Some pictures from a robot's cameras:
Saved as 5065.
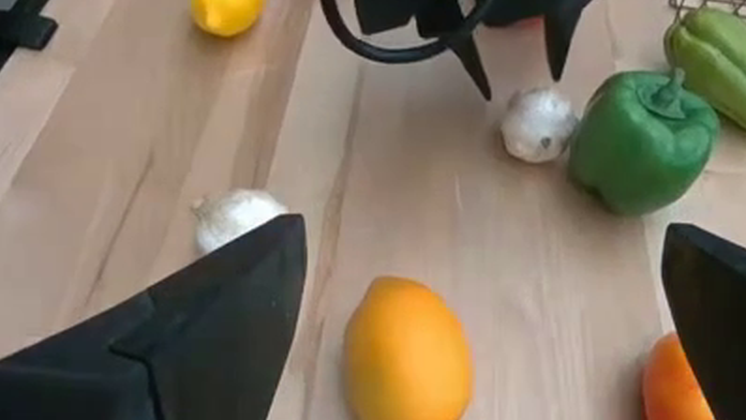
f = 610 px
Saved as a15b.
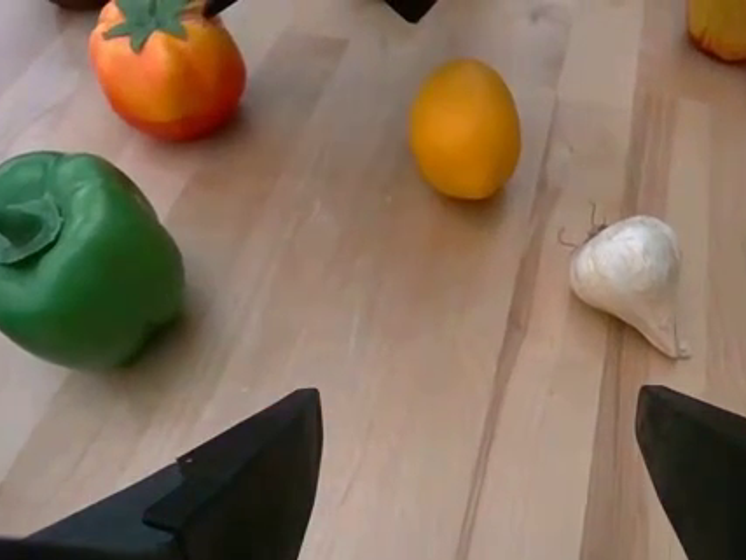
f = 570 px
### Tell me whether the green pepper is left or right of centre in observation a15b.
Left

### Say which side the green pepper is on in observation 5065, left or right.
Right

